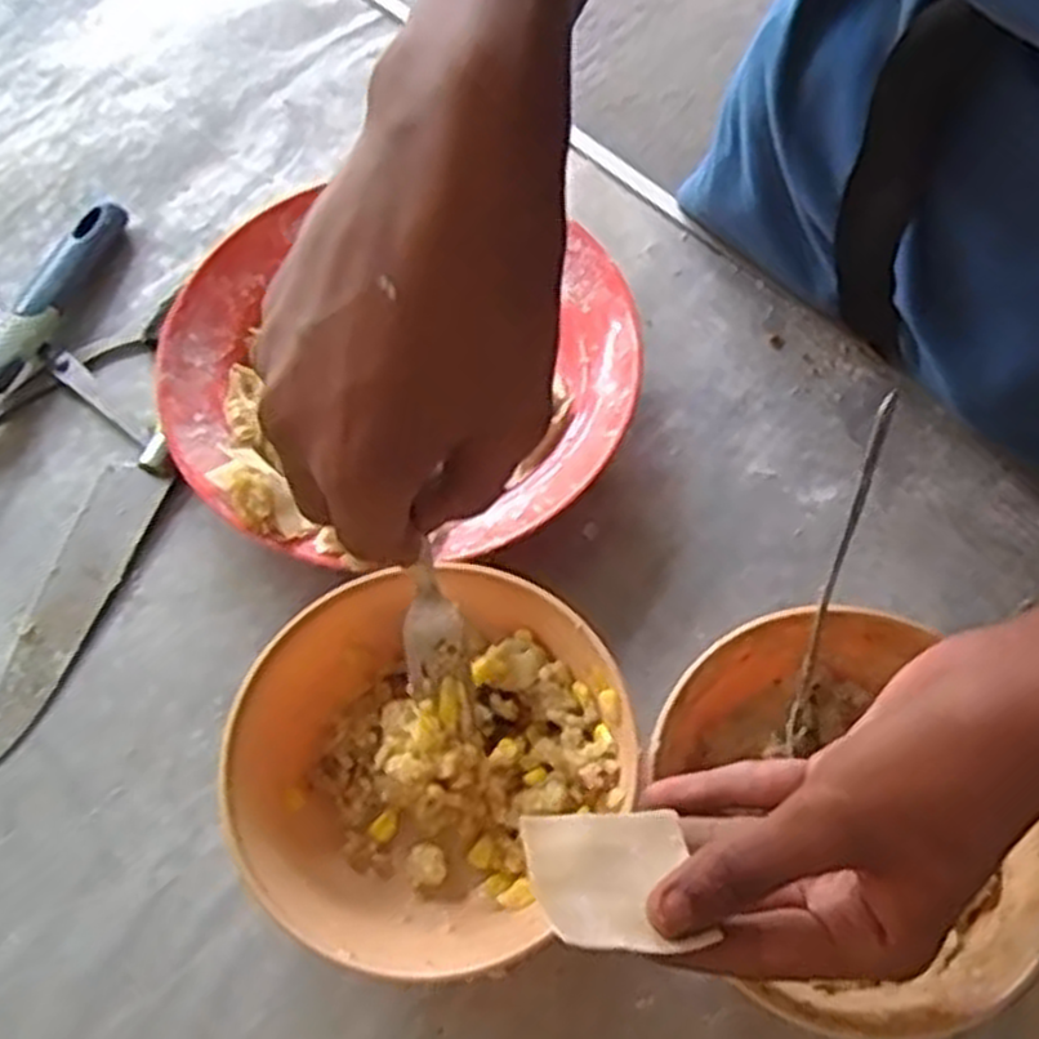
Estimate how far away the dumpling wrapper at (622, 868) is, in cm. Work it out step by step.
Edges: (520, 819), (721, 939)
Actual size ≈ 7.0 cm
Size in the image = √((721 - 520)² + (939 - 819)²) = 234 px
Focal length ≈ 1040 px
Depth = focal length × actual size / size in the image = 1040 × 7.0 / 234 = 31.1 cm
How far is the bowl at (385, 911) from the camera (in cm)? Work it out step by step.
Edges: (217, 771), (640, 771)
Actual size ≈ 15.9 cm
Size in the image = 640 - 217 = 423 px
Depth = focal length × actual size / size in the image = 1040 × 15.9 / 423 = 39.1 cm
